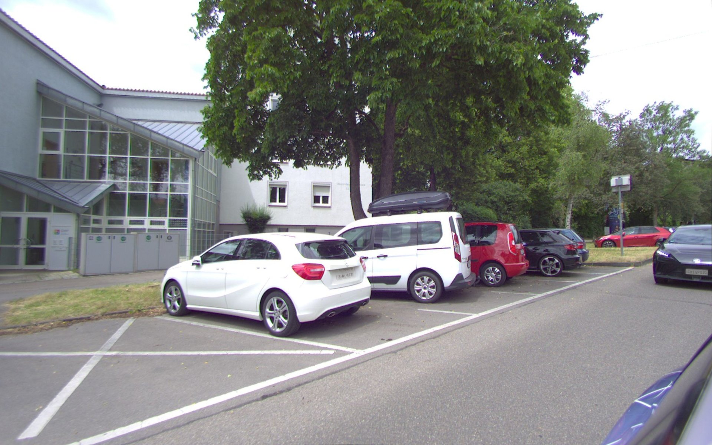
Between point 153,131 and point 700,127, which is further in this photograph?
point 700,127

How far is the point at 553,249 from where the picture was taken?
10988 millimetres

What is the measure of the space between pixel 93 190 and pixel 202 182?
7.33 meters

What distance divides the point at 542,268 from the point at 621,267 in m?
3.90

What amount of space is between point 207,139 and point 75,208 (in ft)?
23.2

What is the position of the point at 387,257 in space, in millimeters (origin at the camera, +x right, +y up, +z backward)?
(761, -793, -7726)

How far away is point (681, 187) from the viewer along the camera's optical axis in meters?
41.6

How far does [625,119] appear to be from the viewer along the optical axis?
29016mm

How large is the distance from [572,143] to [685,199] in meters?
41.7

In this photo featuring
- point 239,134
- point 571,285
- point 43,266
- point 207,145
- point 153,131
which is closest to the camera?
point 571,285

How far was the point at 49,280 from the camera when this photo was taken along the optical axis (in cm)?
1011

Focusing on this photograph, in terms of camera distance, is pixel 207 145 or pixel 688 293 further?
pixel 207 145

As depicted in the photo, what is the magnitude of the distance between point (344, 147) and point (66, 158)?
45.8ft

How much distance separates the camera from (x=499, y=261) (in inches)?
368

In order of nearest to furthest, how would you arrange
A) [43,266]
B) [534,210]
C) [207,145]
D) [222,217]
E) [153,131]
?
[207,145]
[43,266]
[153,131]
[222,217]
[534,210]

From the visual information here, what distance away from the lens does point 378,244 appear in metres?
7.80

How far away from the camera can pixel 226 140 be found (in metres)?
11.1

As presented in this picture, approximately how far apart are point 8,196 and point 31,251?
8.06ft

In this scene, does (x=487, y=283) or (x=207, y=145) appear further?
(x=207, y=145)

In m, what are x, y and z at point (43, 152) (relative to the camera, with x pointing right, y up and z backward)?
(-13.50, 2.78, -16.16)

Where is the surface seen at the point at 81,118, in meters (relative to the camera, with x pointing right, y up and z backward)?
(-12.02, 4.30, -16.40)

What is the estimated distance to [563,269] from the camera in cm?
1077

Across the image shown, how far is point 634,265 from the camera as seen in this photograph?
13.3m
